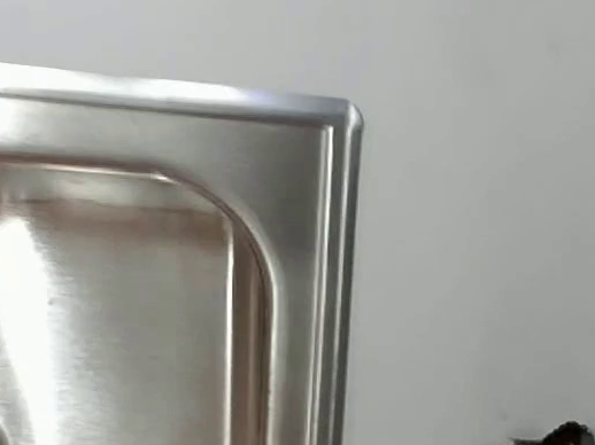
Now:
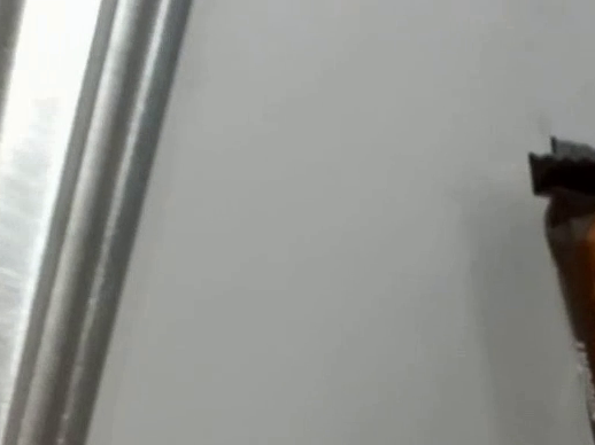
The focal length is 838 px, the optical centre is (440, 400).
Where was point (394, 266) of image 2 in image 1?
out of view
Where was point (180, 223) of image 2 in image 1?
out of view
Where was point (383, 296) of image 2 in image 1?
out of view
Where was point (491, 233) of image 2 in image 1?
out of view
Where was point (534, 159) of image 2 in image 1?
out of view
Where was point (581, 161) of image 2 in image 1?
out of view
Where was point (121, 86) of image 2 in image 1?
[322, 440]
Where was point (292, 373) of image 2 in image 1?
out of view
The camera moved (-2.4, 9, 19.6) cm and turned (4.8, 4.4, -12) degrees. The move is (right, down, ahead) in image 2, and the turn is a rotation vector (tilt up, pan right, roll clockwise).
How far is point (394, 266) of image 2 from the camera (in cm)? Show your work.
Match in image 1: out of view, so can't triangulate
Depth by eye ≈ 16.4 cm
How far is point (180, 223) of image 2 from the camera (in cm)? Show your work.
Match in image 1: out of view, so can't triangulate
Depth by eye ≈ 16.2 cm
